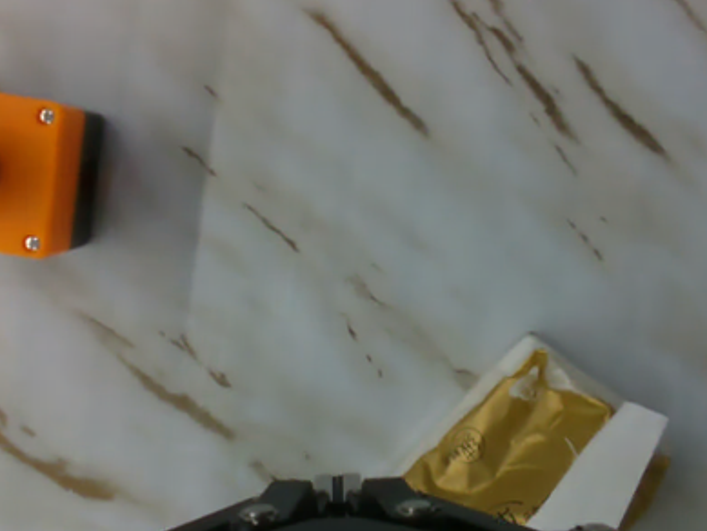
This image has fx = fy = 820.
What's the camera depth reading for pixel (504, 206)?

The camera is 43.8 centimeters from pixel (504, 206).

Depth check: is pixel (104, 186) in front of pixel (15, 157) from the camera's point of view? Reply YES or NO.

NO.

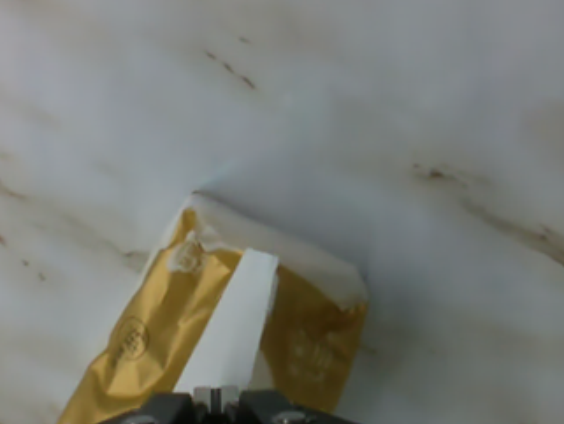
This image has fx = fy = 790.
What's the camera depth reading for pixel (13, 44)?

The camera is 35.2 centimeters from pixel (13, 44).

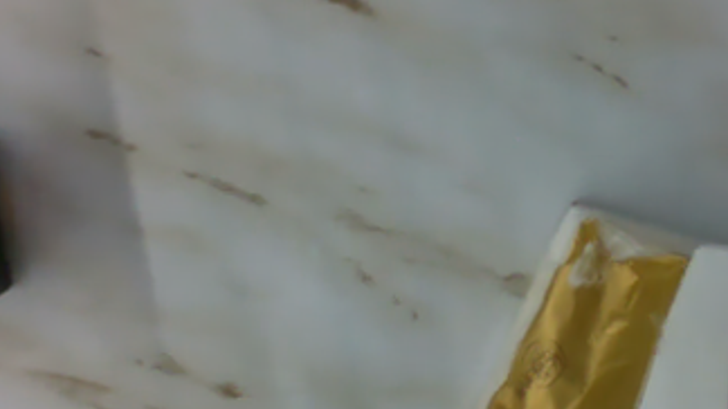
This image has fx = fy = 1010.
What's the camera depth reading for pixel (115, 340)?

The camera is 44.9 centimeters from pixel (115, 340).

